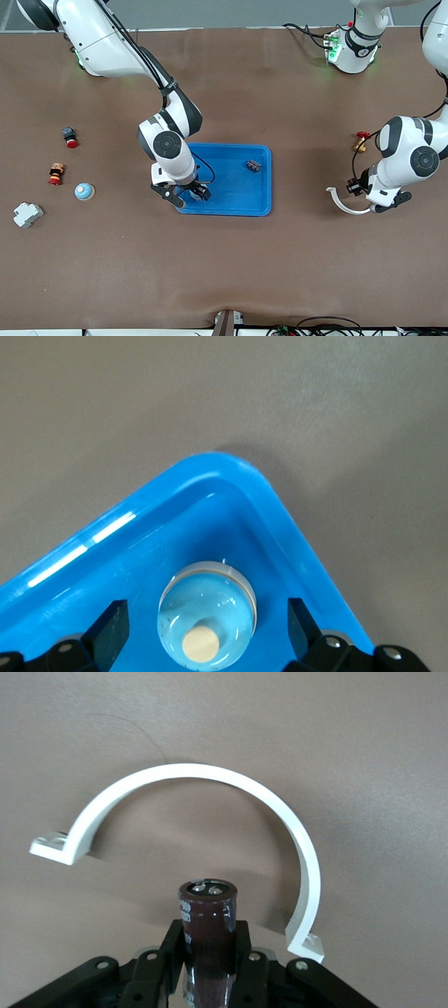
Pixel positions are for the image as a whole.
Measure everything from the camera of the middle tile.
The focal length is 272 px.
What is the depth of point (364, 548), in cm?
17.8
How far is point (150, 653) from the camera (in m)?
0.20
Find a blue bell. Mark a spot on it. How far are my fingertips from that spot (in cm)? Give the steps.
Where the fingertips would meet: at (207, 603), depth ≈ 16.4 cm
Blue bell: at (208, 618), depth ≈ 15.2 cm
Forward = object depth − fingertip depth = 15.2 − 16.4 = -1.2 cm
Right of the fingertips ≈ 0.1 cm
Down from the fingertips ≈ 0.4 cm
Distance = √(forward² + right² + down²) = √((-1.2)² + 0.1² + 0.4²) = 1.3 cm
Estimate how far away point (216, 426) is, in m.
0.18
